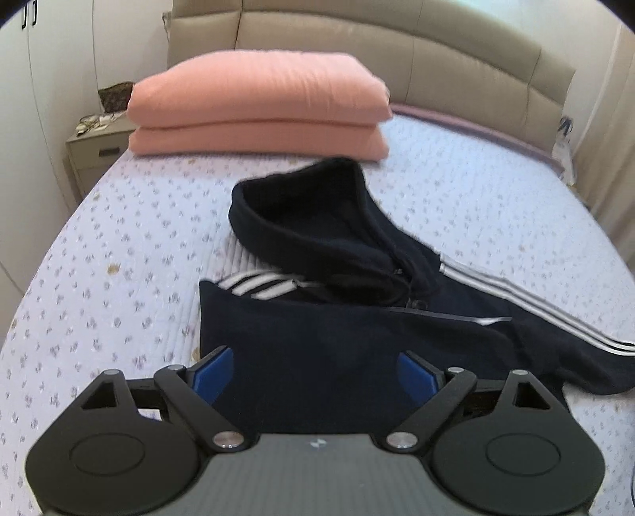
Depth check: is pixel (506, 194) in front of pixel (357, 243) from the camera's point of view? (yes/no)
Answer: No.
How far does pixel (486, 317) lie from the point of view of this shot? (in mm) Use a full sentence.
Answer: The estimated depth of pixel (486, 317) from the camera is 358 millimeters.
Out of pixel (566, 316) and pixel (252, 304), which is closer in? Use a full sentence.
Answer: In the comparison between pixel (566, 316) and pixel (252, 304), the closer to the camera is pixel (252, 304).
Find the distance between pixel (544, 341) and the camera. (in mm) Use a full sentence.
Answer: The depth of pixel (544, 341) is 333 millimeters.
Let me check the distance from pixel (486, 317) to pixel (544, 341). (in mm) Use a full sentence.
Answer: Measured in 3D, the distance from pixel (486, 317) to pixel (544, 341) is 108 millimeters.
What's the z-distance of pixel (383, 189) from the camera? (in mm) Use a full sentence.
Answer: Measured from the camera, pixel (383, 189) is 520 millimeters away.
